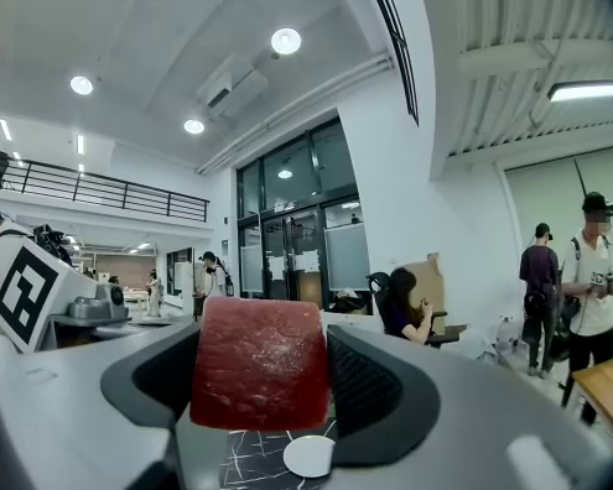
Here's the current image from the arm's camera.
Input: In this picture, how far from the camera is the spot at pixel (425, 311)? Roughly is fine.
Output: 1.3 m.
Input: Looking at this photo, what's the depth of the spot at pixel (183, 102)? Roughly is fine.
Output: 3.5 m.
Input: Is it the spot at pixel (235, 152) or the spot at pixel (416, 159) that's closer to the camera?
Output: The spot at pixel (416, 159).
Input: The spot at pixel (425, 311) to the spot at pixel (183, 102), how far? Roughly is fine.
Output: 6.4 m.
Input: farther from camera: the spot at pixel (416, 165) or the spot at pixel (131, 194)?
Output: The spot at pixel (131, 194).
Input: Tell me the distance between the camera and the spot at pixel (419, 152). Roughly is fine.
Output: 2.8 m.
